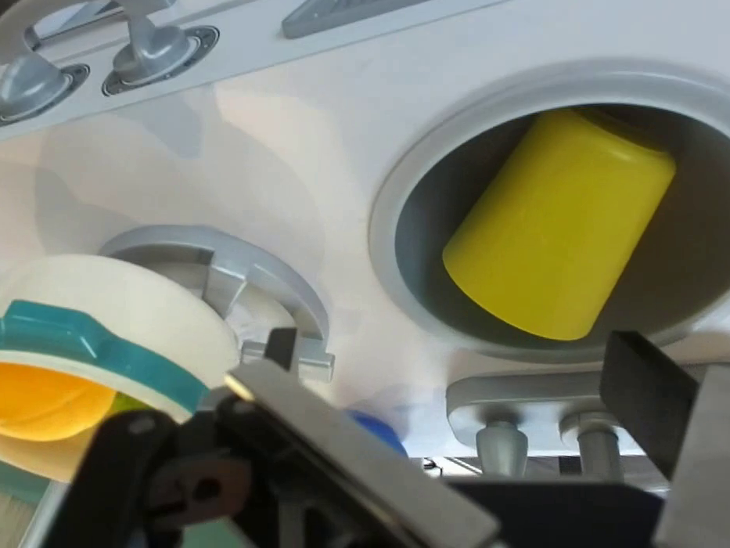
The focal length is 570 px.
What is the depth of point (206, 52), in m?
0.233
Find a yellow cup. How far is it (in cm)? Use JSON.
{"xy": [562, 227], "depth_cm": 22.8}
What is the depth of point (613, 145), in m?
0.208
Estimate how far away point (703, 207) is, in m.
0.224
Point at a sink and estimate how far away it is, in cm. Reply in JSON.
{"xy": [384, 228], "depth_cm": 24.2}
